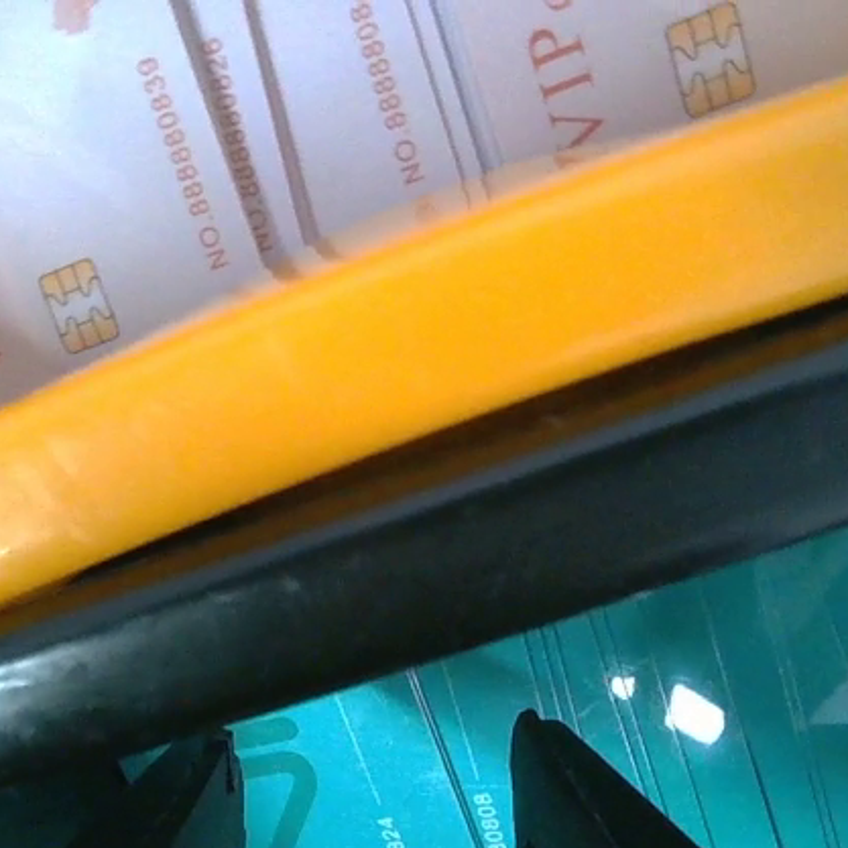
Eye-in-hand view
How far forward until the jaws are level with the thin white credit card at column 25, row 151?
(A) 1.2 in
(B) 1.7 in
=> B
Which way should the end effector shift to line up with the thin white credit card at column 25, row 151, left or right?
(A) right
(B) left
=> B
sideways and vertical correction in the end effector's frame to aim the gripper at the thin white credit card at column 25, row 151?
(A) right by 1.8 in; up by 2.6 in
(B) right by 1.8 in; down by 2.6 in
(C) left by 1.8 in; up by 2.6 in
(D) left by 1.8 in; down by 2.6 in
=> C
